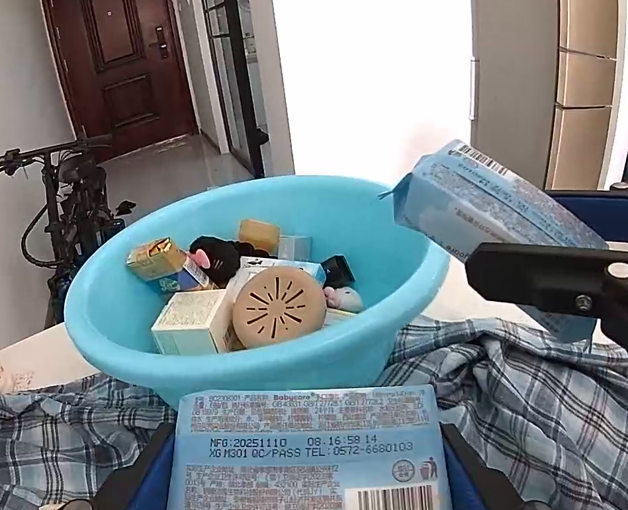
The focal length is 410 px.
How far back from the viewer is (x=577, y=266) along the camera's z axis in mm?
84

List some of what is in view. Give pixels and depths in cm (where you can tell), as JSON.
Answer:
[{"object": "basin", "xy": [109, 331]}, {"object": "blue tissue pack", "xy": [308, 461], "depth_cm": 8.9}]

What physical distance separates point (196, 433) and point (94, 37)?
4.03 meters

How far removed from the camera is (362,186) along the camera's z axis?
38.5 centimetres

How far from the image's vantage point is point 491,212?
0.11 meters

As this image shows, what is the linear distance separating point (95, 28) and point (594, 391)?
4091 millimetres

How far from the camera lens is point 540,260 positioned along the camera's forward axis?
90 mm

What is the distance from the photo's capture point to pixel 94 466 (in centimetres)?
26.3

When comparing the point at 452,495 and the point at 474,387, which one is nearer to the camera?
the point at 452,495

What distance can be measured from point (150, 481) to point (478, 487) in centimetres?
7.4

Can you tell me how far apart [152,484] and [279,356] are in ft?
0.42

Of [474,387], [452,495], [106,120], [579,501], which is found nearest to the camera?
[452,495]

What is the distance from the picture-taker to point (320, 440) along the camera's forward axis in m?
0.09

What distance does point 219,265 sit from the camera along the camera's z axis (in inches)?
14.35

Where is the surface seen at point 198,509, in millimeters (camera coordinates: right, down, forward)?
(-28, 60, 81)

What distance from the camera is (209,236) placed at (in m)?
0.40

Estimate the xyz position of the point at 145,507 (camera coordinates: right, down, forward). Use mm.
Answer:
(-37, 53, 70)

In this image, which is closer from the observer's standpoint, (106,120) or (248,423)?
(248,423)
